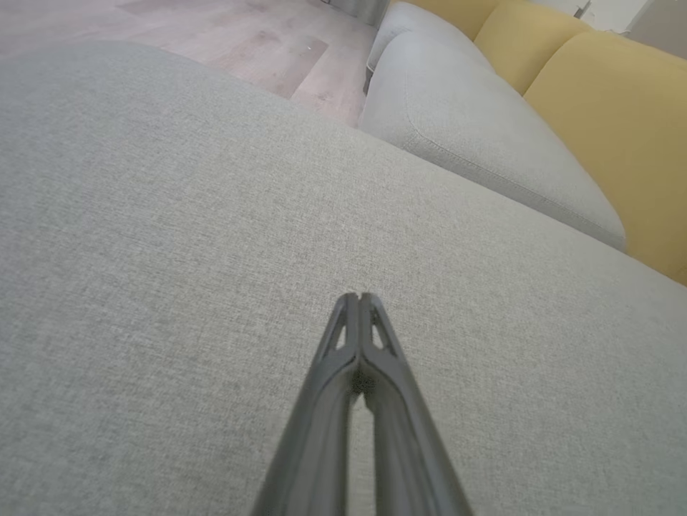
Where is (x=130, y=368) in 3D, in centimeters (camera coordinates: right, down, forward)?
(-8.5, 4.4, 13.9)

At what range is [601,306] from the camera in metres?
0.300

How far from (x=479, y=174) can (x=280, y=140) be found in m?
0.435

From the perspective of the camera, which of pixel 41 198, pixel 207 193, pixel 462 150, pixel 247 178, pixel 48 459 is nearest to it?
pixel 48 459

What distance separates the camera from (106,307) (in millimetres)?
152

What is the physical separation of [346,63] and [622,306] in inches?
81.62

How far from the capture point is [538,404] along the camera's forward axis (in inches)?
7.78

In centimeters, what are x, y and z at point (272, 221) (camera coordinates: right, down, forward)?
(-4.5, -2.3, 22.3)

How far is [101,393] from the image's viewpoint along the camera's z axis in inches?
5.14

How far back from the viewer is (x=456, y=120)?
26.15 inches

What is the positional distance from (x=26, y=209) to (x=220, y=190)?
9.6cm

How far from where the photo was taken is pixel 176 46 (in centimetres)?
127.7

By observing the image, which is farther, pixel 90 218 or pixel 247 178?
pixel 247 178

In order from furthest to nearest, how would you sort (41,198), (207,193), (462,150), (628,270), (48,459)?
1. (462,150)
2. (628,270)
3. (207,193)
4. (41,198)
5. (48,459)

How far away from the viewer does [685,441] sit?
0.731 feet

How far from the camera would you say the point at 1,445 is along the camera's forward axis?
0.365 feet

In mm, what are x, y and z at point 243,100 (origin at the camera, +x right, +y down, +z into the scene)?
(-96, -151, 344)

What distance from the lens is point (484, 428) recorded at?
0.175m

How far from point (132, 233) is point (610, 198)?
3.368ft

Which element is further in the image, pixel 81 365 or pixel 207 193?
pixel 207 193

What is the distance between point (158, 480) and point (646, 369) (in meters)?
0.339

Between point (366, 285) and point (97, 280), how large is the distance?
0.136m

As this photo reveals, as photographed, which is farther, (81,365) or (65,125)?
(65,125)
